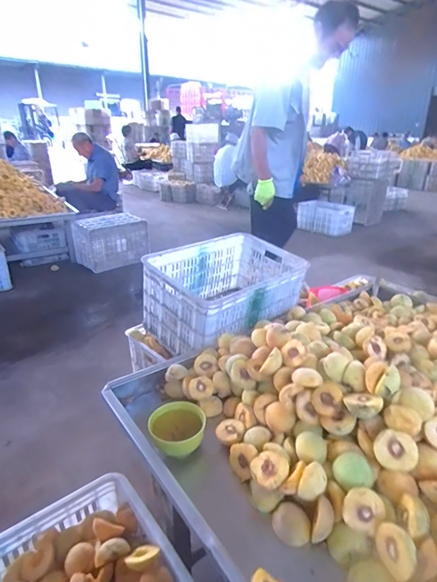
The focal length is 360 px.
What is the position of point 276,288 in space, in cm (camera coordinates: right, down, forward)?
(18.8, -0.9, 116.3)

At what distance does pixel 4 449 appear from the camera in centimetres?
121.1

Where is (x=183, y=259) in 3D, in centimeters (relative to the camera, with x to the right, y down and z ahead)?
(-12.5, -11.3, 126.6)

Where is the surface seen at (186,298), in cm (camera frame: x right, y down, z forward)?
(-9.4, 2.2, 103.6)

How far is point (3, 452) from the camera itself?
1205 mm

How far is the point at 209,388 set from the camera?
2.563ft

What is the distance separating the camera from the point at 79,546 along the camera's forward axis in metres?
0.67

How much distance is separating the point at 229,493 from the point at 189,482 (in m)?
0.08

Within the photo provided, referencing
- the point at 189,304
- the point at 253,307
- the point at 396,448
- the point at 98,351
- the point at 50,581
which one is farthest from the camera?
the point at 98,351

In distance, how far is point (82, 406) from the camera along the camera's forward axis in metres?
1.35

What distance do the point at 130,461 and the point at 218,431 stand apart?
586mm

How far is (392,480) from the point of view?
1.795ft

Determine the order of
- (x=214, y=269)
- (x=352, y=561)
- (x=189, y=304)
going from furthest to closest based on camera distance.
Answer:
(x=214, y=269) > (x=189, y=304) > (x=352, y=561)

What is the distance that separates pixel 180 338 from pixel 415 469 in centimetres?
71.2

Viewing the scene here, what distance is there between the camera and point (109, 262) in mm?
2764

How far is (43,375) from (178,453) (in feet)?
3.63

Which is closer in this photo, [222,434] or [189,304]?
[222,434]

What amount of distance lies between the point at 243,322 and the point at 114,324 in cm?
110.7

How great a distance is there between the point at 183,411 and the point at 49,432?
2.661 feet

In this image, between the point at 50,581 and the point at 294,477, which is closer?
the point at 294,477

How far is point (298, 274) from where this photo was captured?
47.99 inches

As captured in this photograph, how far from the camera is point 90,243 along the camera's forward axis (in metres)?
2.68
